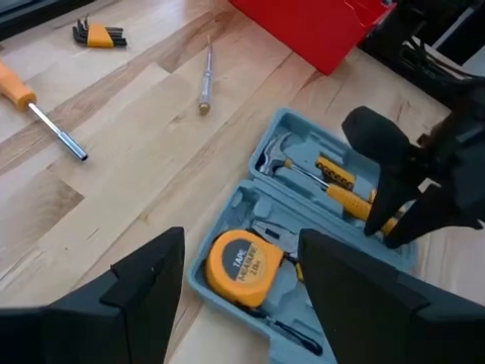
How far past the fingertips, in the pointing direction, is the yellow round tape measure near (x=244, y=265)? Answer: 138mm
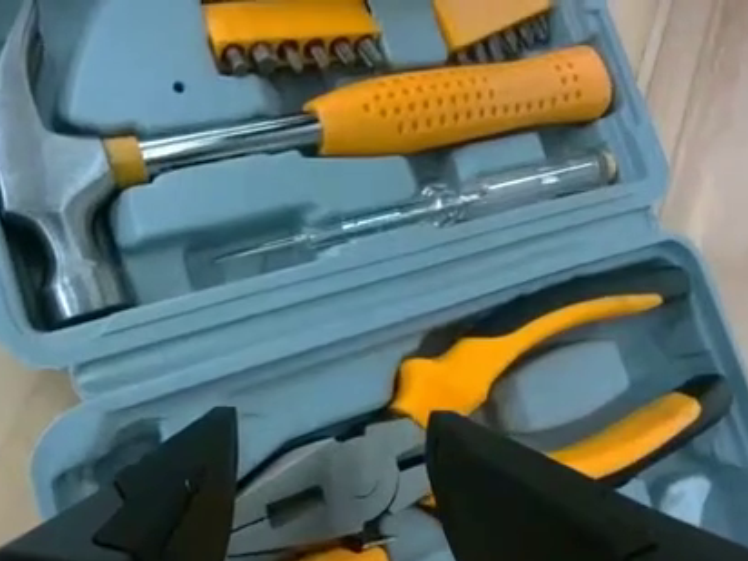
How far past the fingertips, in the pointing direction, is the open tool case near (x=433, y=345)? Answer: 49mm
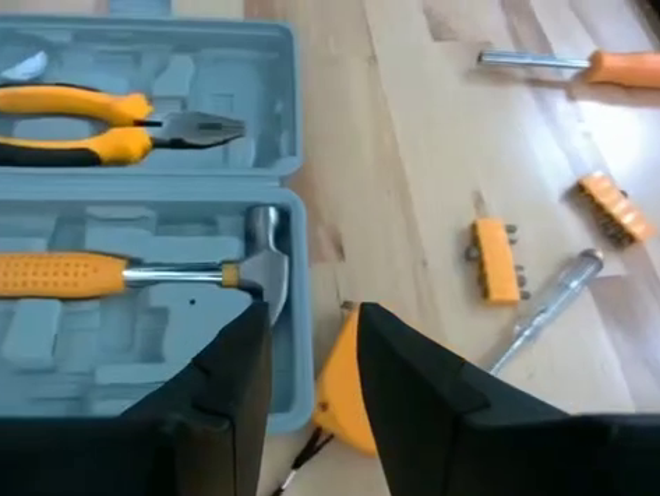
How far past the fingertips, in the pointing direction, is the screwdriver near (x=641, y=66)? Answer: 245mm
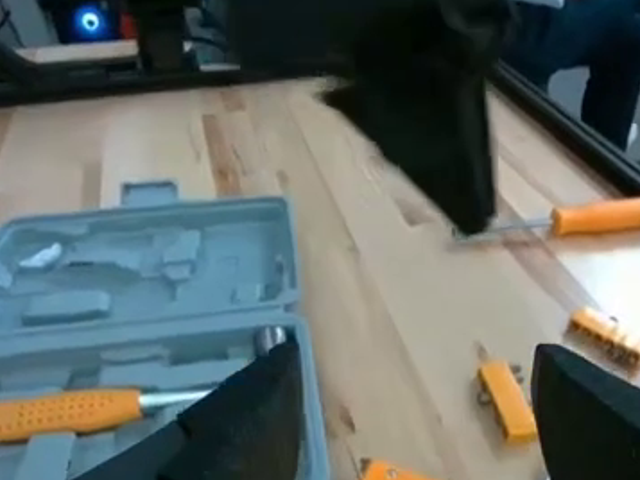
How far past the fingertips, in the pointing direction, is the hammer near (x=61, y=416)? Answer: 148mm
